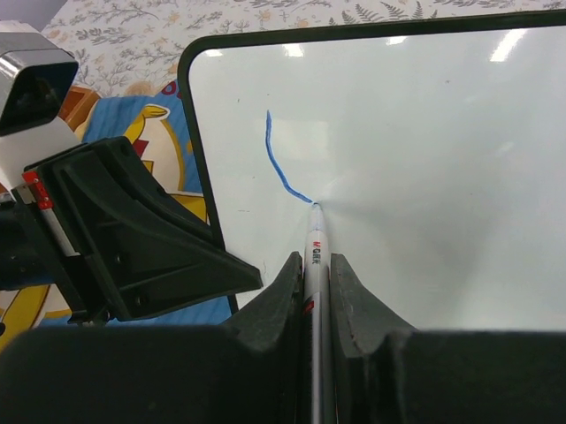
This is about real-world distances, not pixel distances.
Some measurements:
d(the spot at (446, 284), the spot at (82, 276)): 19.7 cm
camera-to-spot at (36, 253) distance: 21.3 cm
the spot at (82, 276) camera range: 21.9 cm
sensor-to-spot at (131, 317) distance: 22.4 cm
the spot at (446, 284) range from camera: 19.6 cm
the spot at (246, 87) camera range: 18.1 cm
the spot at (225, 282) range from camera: 22.9 cm
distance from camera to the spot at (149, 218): 22.2 cm
